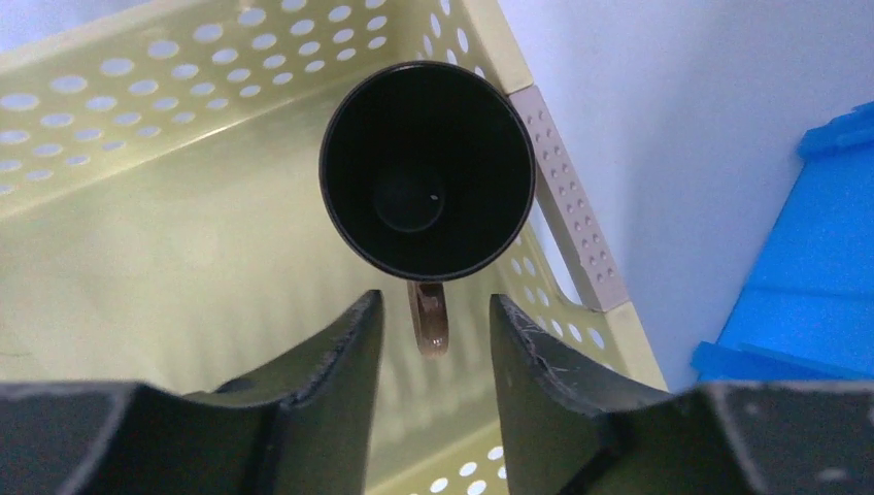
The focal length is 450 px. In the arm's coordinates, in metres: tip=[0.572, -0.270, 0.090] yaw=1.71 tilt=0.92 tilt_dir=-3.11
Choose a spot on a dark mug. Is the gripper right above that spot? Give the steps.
Dark mug: at (428, 170)
Where the gripper would land: (435, 304)
Error right in the image ≈ 0.003 m
Error up in the image ≈ 0.055 m
Image right, in the arm's axes = (cos(yaw), sin(yaw)) = (cos(1.71), sin(1.71)) = (-0.139, 0.990)
Image up, in the arm's axes = (-sin(yaw), cos(yaw)) = (-0.990, -0.139)
Move = error right * image right + error up * image up = 0.003 * (-0.139, 0.990) + 0.055 * (-0.990, -0.139) = (-0.055, -0.005) m
New position = tip + move = (0.572, -0.270) + (-0.055, -0.005) = (0.517, -0.275) m
Distance to move = sqrt((-0.055)^2 + (-0.005)^2) = 0.055 m
Lined up (within 0.02 m)? 0.055 >= 0.02, so no
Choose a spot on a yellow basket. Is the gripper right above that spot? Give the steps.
Yellow basket: at (156, 62)
Where the gripper would land: (435, 304)
Error right in the image ≈ -0.092 m
Error up in the image ≈ 0.079 m
Image right, in the arm's axes = (cos(yaw), sin(yaw)) = (cos(1.71), sin(1.71)) = (-0.139, 0.990)
Image up, in the arm's axes = (-sin(yaw), cos(yaw)) = (-0.990, -0.139)
Move = error right * image right + error up * image up = -0.092 * (-0.139, 0.990) + 0.079 * (-0.990, -0.139) = (-0.065, -0.102) m
New position = tip + move = (0.572, -0.270) + (-0.065, -0.102) = (0.507, -0.372) m
Distance to move = sqrt((-0.065)^2 + (-0.102)^2) = 0.121 m
Lined up (within 0.02 m)? 0.121 >= 0.02, so no
